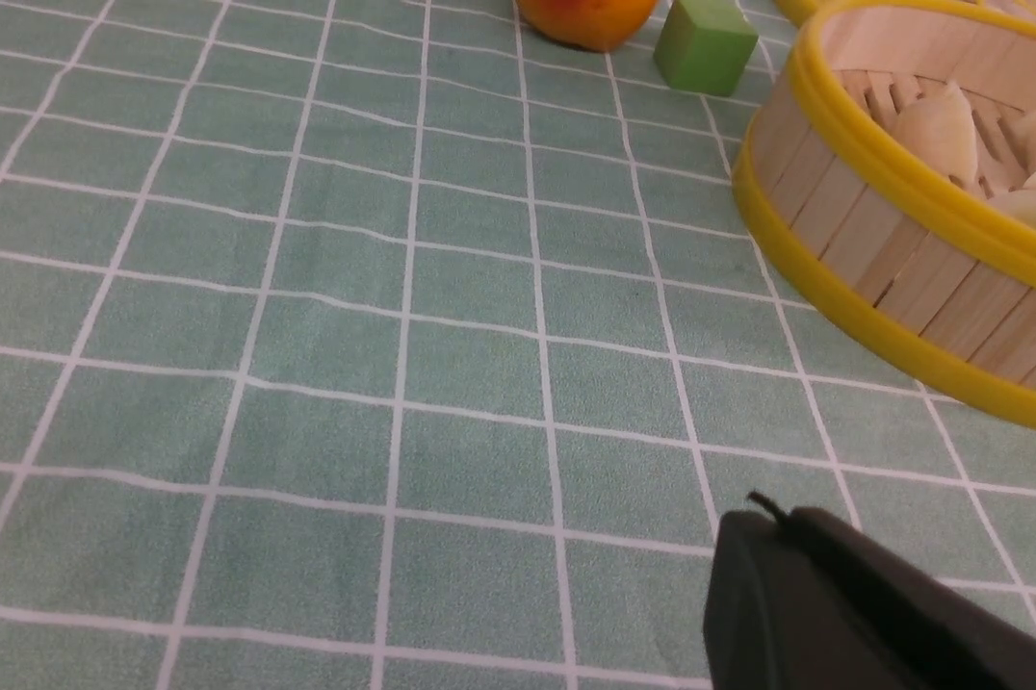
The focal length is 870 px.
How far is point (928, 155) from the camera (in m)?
0.374
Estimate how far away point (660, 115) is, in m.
0.422
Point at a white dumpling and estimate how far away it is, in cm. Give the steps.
Pixel: (934, 126)
Opposite edges: (915, 101), (977, 163)
Size in pixels = sqrt((977 - 915)**2 + (163 - 101)**2) = 88 px
Real size ~ 3.7 cm
Distance = focal length * real size / size in pixels = 870 * 3.7 / 88 = 36.6 cm
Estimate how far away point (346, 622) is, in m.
0.212
